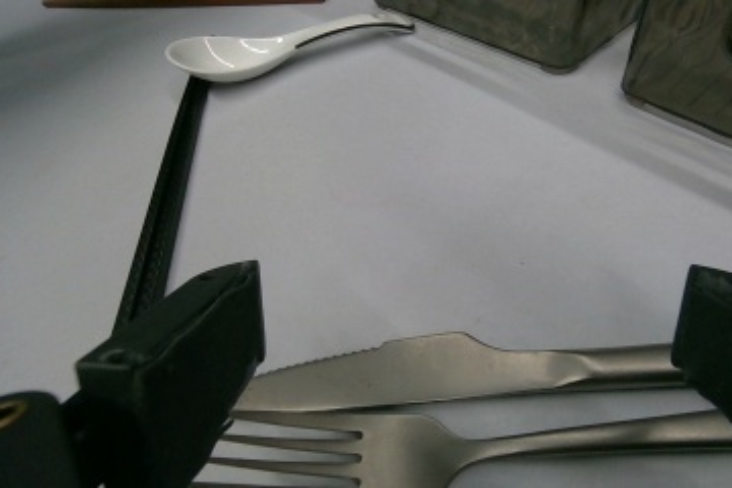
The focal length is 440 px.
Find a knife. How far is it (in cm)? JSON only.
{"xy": [442, 367], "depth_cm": 12.9}
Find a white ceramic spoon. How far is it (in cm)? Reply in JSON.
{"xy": [224, 59], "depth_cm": 24.4}
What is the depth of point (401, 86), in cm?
22.3
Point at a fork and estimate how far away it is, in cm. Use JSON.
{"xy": [409, 454], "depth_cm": 11.5}
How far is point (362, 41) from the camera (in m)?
0.258
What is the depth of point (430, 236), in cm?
16.1
